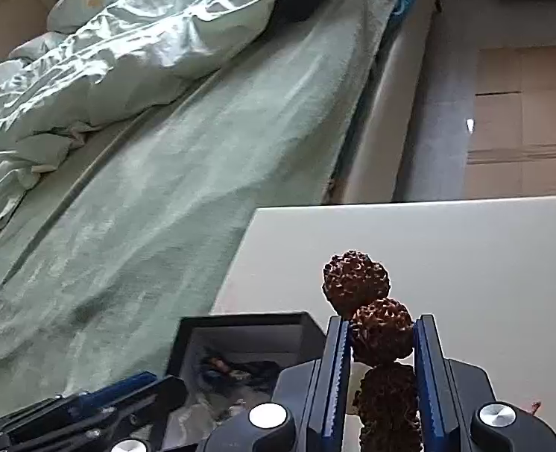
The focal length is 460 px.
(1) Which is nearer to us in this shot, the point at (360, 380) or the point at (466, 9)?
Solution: the point at (360, 380)
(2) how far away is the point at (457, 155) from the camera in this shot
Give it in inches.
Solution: 39.8 inches
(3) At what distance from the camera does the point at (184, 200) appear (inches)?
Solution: 21.0 inches
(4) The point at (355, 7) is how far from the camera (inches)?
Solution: 30.6 inches
